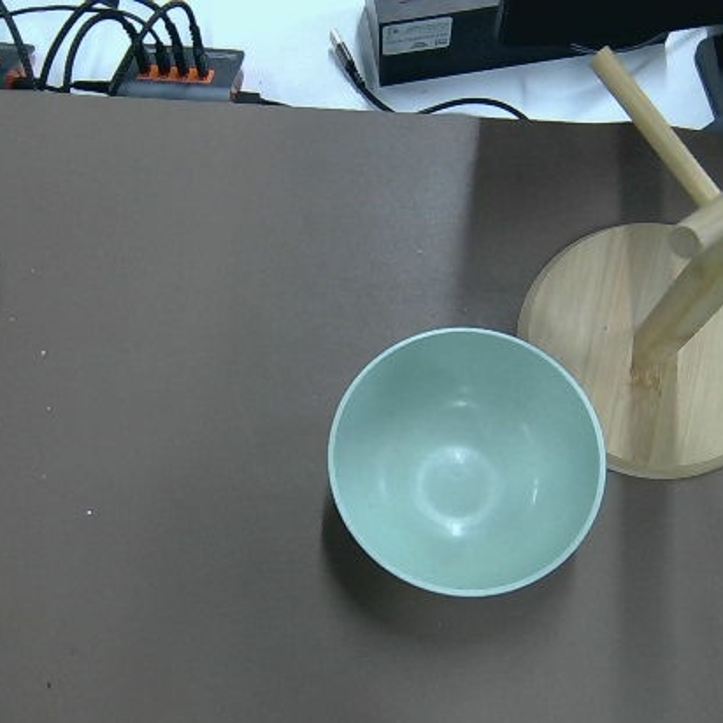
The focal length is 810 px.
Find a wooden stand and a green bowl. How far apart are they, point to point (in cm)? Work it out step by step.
Wooden stand: at (660, 316), depth ≈ 40.7 cm
Green bowl: at (469, 464), depth ≈ 44.1 cm
Difference in the image plane ≈ 11.9 cm
Depth difference = 44.1 − 40.7 = 3.4 cm
Total distance = √(difference in the image plane² + depth difference²) = √(11.9² + 3.4²) = 12.4 cm
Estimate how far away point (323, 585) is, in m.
0.437
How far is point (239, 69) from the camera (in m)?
0.624
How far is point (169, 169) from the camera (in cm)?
51.1
